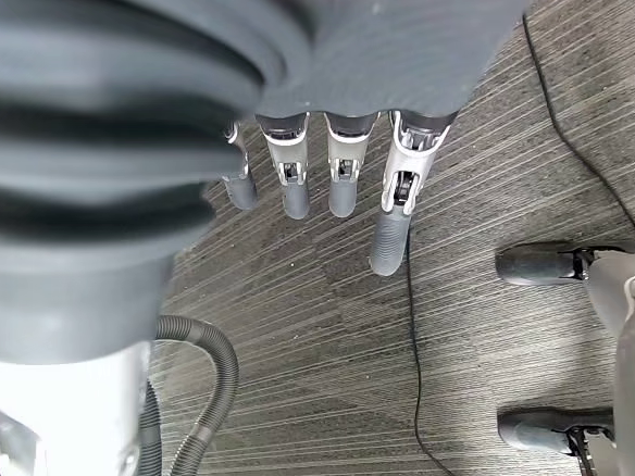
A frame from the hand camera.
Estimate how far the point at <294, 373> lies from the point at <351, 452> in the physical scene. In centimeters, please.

20.2 centimeters

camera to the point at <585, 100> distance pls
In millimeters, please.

490 millimeters

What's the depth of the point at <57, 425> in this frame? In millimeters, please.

61 millimeters

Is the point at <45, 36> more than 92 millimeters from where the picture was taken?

no

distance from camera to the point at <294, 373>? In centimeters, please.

75.6 centimeters

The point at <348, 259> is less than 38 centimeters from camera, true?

no

